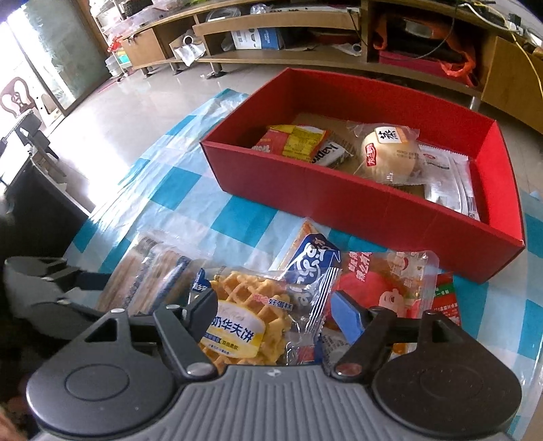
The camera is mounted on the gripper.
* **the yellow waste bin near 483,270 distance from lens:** No yellow waste bin in view
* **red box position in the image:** 373,204
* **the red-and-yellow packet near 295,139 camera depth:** 9.2 in
